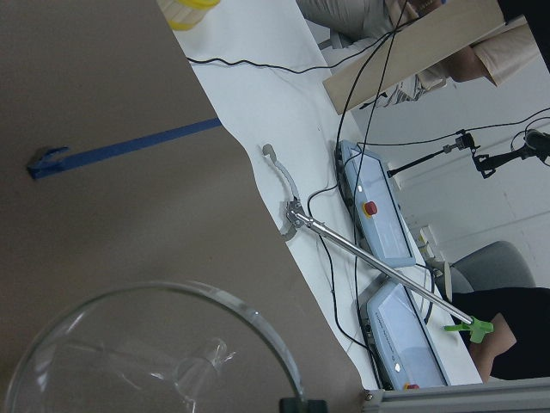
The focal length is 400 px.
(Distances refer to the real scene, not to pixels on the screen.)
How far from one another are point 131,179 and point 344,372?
1.083ft

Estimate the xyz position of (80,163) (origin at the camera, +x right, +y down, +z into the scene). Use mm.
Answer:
(-151, -35, 309)

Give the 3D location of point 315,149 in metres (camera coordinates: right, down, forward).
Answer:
(0.089, -0.129, 0.869)

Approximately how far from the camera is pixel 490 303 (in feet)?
5.107

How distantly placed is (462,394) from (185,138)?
1.329ft

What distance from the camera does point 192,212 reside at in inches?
15.00

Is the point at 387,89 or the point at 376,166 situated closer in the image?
the point at 387,89

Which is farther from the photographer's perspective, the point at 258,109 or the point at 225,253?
the point at 258,109

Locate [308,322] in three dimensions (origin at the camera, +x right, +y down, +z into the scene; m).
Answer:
(0.038, 0.130, 0.456)

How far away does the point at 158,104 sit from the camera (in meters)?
0.397

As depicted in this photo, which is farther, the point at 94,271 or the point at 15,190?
the point at 94,271

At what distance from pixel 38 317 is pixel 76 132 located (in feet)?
0.475

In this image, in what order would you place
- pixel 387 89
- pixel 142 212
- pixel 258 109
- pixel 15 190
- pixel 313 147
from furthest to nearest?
1. pixel 387 89
2. pixel 313 147
3. pixel 258 109
4. pixel 142 212
5. pixel 15 190

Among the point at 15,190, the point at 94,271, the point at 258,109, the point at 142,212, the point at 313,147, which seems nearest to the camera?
the point at 15,190

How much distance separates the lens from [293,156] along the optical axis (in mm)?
786

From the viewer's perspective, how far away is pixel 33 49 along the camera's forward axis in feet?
1.026

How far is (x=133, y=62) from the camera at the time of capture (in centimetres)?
39.1

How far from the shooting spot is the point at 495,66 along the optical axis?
1.216m

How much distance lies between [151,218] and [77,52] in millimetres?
157

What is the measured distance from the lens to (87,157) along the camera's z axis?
31.6 centimetres

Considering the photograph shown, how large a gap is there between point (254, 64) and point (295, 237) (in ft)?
1.178

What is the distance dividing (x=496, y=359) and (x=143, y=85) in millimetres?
1519

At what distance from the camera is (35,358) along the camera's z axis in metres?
0.226
